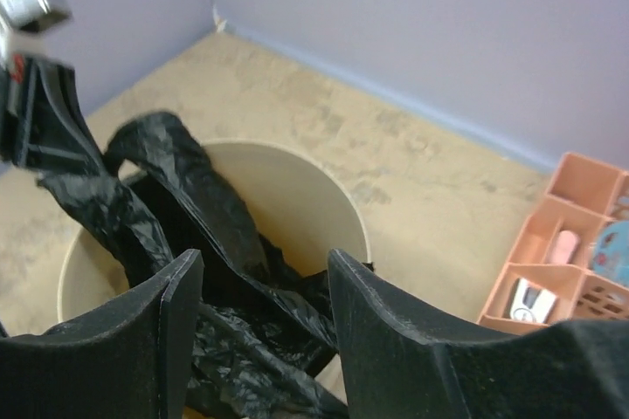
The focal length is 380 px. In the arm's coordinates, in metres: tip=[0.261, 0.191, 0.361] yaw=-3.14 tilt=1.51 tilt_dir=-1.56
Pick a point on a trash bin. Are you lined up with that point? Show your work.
Trash bin: pixel (303, 211)
Where the gripper would land if lowered vertically: (308, 403)
Error right in the picture ≈ 0.013 m
Error up in the picture ≈ 0.134 m
Picture right, in the arm's axes = (cos(yaw), sin(yaw)) = (cos(-3.14), sin(-3.14)) = (-1.000, -0.002)
Picture up, in the arm's axes = (-sin(yaw), cos(yaw)) = (0.002, -1.000)
Move = error right * picture right + error up * picture up = 0.013 * (-1.000, -0.002) + 0.134 * (0.002, -1.000) = (-0.013, -0.134) m
New position = tip + move = (0.261, 0.191) + (-0.013, -0.134) = (0.248, 0.057) m
Distance to move = sqrt((-0.013)^2 + (-0.134)^2) = 0.135 m
Lined up (within 0.02 m)? 0.135 >= 0.02, so no
